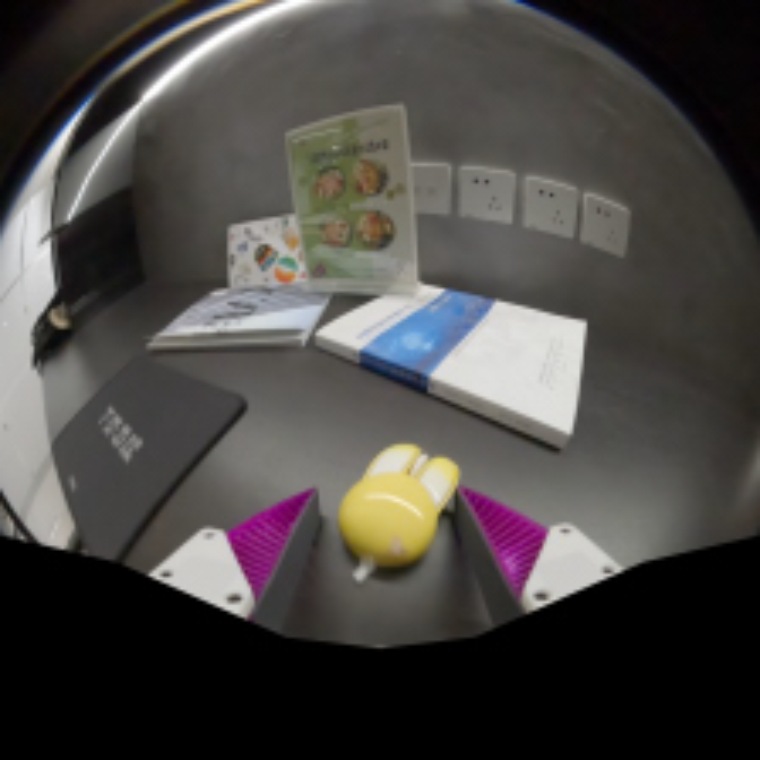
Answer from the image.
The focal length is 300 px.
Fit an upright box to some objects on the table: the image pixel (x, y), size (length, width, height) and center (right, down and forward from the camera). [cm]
yellow computer mouse: [391, 514]; [9.0, 5.3, 5.0]; [1.1, 8.0, 16.8] cm

